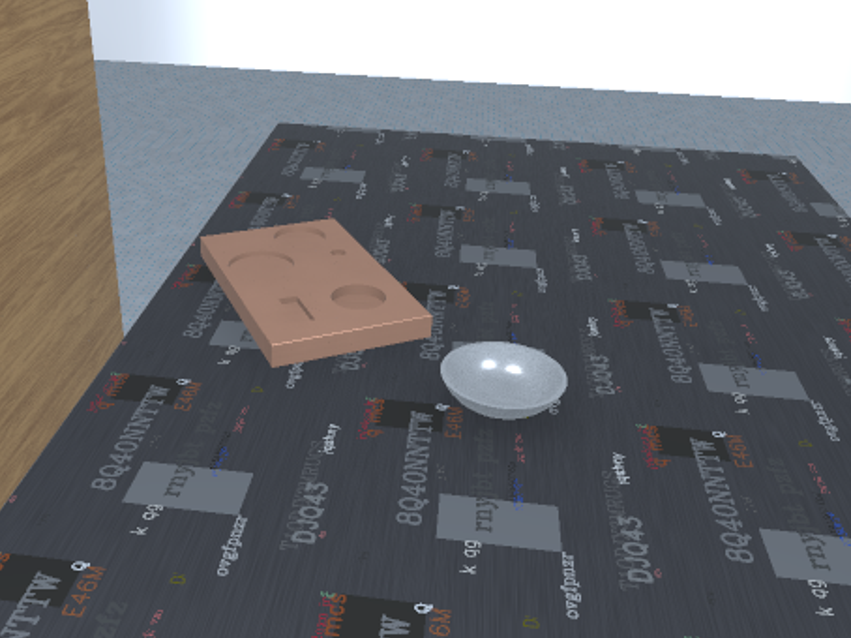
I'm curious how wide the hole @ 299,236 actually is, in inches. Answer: 1.8 inches.
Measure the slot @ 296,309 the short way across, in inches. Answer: 0.6 inches.
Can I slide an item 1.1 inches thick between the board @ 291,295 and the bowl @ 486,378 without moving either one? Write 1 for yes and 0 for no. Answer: 1
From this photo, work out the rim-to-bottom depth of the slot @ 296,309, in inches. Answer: 0.2 inches.
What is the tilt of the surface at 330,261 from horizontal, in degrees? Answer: 3°.
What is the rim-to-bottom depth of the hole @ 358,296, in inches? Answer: 0.3 inches.
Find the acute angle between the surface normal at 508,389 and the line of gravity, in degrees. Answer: 1°.
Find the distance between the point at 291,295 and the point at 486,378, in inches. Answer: 6.5 inches.
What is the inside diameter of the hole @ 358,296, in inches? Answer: 1.6 inches.
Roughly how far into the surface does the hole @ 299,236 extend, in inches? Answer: 0.2 inches.
